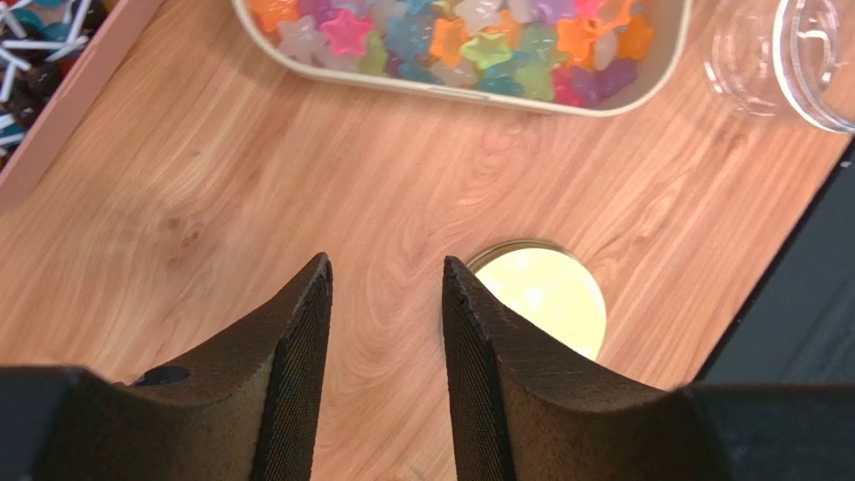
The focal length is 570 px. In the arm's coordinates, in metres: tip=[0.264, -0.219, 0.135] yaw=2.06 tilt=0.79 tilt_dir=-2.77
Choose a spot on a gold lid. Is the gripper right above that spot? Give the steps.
Gold lid: at (542, 295)
Where the gripper would land: (358, 210)
Offset right in the picture ≈ 0.091 m
Offset up in the picture ≈ -0.042 m
Picture right, in the arm's axes = (cos(yaw), sin(yaw)) = (cos(2.06), sin(2.06)) = (-0.470, 0.883)
Picture up, in the arm's axes = (-sin(yaw), cos(yaw)) = (-0.883, -0.470)
Move = offset right × picture right + offset up × picture up = 0.091 × (-0.470, 0.883) + (-0.042) × (-0.883, -0.470) = (-0.006, 0.100) m
Goal = tip + move = (0.264, -0.219) + (-0.006, 0.100) = (0.258, -0.119) m
Distance to move = √((-0.006)² + 0.100²) = 0.100 m
Lined up (within 0.02 m)? 0.100 ≥ 0.02, so no
